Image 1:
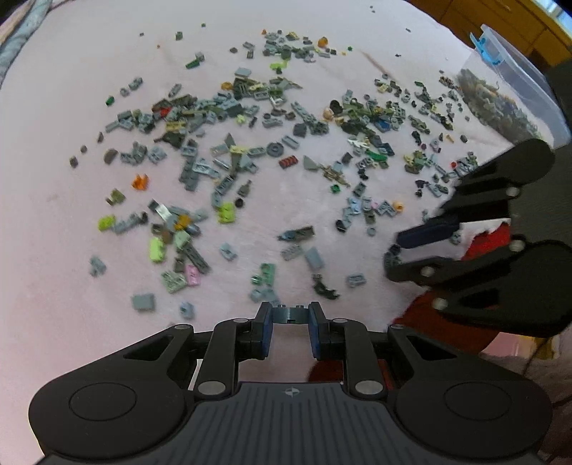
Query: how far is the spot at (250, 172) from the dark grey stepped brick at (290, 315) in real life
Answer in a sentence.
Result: The Euclidean distance from the dark grey stepped brick at (290, 315) to the spot at (250, 172) measures 5.5 inches.
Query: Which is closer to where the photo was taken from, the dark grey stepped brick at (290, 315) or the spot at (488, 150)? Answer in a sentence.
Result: Of the dark grey stepped brick at (290, 315) and the spot at (488, 150), the one in front from the camera's view is the dark grey stepped brick at (290, 315).
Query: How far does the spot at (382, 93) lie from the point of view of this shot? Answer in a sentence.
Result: The estimated depth of the spot at (382, 93) from the camera is 12.0 inches.
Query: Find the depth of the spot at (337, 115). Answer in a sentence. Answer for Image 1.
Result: Looking through the camera, the spot at (337, 115) is about 10.8 inches away.
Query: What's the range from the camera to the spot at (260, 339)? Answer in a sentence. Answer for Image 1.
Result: The z-distance from the camera to the spot at (260, 339) is 3.9 inches.
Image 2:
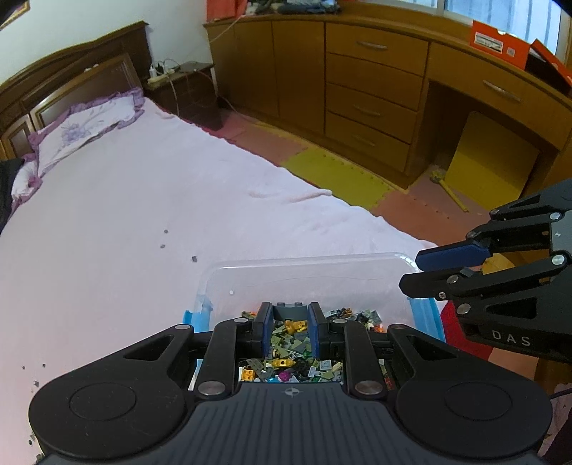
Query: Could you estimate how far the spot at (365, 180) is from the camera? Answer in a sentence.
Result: Along the camera's viewing axis, the spot at (365, 180) is 54.5 inches out.
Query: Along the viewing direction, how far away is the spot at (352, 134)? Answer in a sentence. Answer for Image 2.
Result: The distance from the camera to the spot at (352, 134) comes out to 52.2 inches.
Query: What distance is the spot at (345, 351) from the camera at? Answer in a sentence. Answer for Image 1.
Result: Seen from the camera, the spot at (345, 351) lies at a depth of 3.2 inches.
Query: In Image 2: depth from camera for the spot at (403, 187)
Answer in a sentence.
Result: The distance between the lens and the spot at (403, 187) is 52.1 inches.
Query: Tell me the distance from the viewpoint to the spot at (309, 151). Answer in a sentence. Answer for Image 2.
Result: From the look of it, the spot at (309, 151) is 61.9 inches from the camera.
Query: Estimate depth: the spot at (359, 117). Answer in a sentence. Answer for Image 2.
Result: The camera sees the spot at (359, 117) at a depth of 48.0 inches.
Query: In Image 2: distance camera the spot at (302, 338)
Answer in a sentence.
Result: The spot at (302, 338) is at a depth of 15.1 inches.
